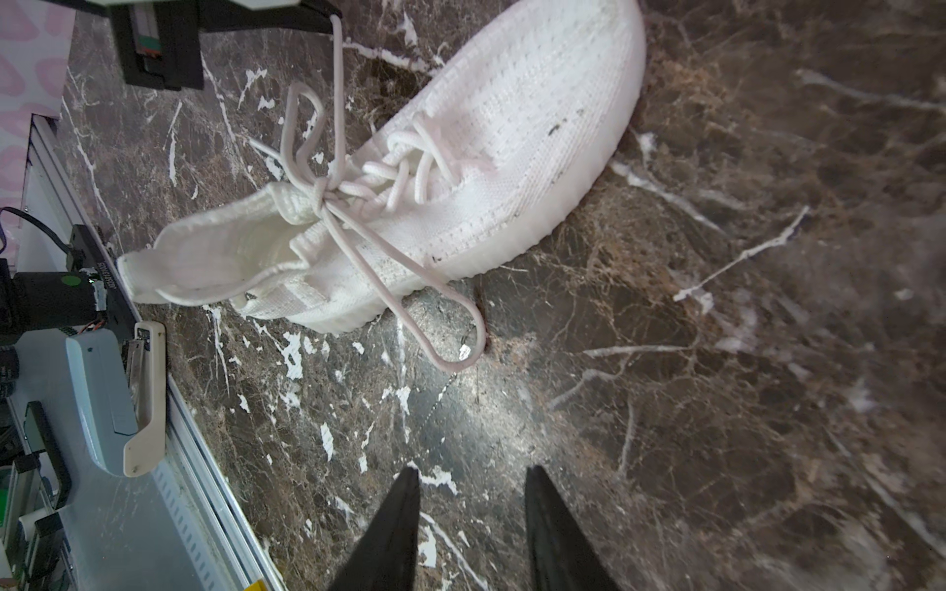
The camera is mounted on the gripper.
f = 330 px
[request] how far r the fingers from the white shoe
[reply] 0.126 m.
